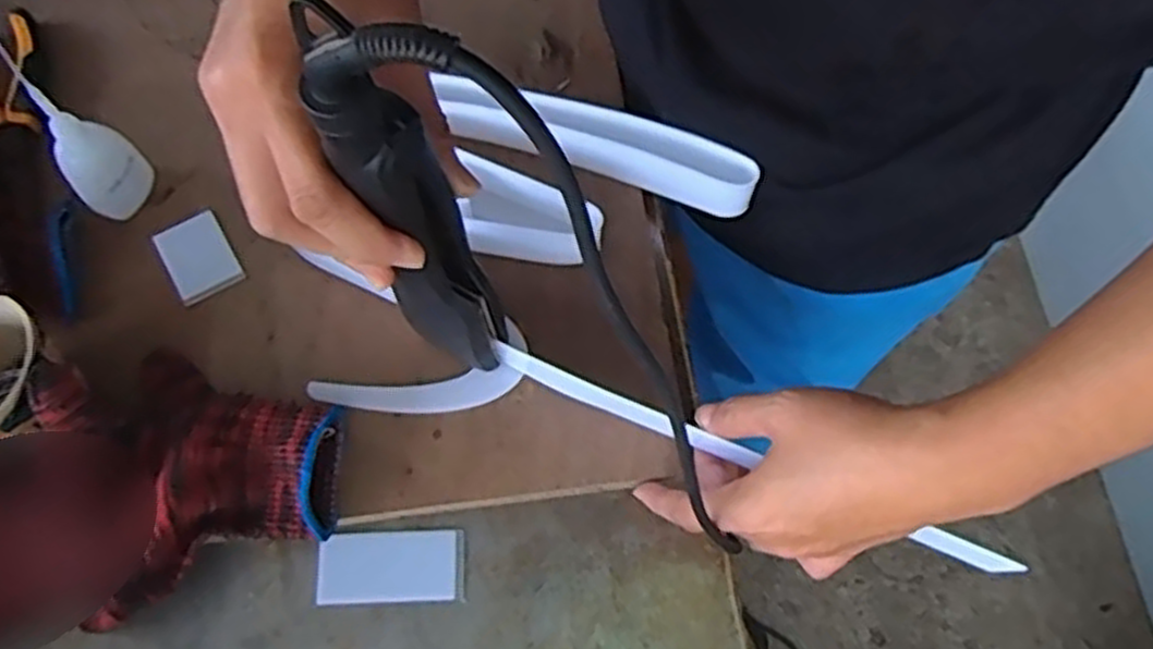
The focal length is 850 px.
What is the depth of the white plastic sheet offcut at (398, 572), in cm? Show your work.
Opposite edges: (317, 569), (462, 565)
True size ≈ 8.3 cm
Size in the image = √((462 − 317)² + (569 − 565)²) = 145 px
Depth = focal length × true size / size in the image = 850 × 8.3 / 145 = 48.7 cm
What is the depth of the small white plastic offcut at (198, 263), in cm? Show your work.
Opposite edges: (182, 221), (218, 292)
True size ≈ 5.0 cm
Size in the image = √((218 − 182)² + (292 − 221)²) = 80 px
Depth = focal length × true size / size in the image = 850 × 5.0 / 80 = 53.1 cm
